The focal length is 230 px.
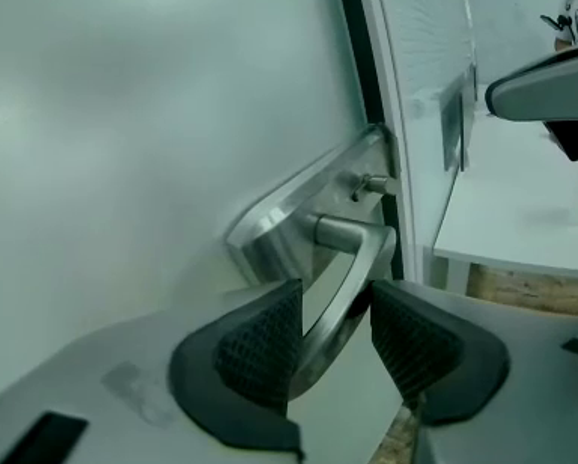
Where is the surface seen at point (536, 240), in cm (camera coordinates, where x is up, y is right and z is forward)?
(-5.3, 48.5, 30.7)

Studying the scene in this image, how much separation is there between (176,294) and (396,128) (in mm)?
232

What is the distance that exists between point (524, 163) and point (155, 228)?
34.79 inches

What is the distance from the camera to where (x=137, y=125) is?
0.090 meters

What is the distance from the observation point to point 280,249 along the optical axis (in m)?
0.149

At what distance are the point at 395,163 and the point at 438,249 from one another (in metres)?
0.303

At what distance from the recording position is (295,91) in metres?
0.142

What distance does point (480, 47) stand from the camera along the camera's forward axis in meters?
1.221

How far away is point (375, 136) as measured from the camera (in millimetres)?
190

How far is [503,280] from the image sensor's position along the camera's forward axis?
91.5 cm

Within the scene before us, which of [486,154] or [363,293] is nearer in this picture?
[363,293]

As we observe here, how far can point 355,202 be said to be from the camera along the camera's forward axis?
0.186m

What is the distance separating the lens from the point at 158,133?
0.097m

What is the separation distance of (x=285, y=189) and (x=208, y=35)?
4.10 inches

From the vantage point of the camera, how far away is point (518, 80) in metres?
0.067

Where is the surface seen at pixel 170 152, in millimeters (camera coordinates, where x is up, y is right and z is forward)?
(36, -59, 104)

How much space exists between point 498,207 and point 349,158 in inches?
19.99

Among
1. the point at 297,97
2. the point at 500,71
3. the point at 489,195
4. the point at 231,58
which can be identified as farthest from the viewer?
the point at 500,71

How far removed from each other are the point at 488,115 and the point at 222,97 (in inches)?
53.37

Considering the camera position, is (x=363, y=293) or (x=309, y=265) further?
(x=309, y=265)

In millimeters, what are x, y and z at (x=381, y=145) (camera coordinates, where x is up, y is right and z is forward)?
(82, 89, 195)

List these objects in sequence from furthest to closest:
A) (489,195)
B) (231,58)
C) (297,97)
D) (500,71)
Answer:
1. (500,71)
2. (489,195)
3. (297,97)
4. (231,58)

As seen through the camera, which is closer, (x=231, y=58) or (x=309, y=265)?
(x=231, y=58)
